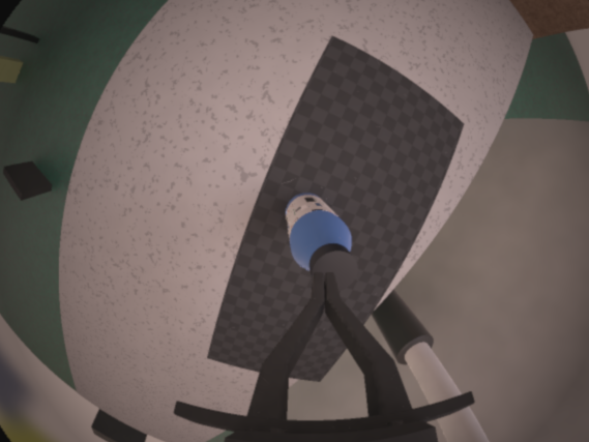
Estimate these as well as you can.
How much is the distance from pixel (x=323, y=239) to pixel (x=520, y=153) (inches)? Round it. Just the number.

32

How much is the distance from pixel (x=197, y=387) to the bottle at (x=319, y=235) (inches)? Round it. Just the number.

19

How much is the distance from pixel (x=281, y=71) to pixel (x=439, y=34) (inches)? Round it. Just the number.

10

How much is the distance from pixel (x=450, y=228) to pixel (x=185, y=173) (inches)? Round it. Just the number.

30

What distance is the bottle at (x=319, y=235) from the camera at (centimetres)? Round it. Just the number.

16

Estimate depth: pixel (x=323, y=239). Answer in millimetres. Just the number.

153

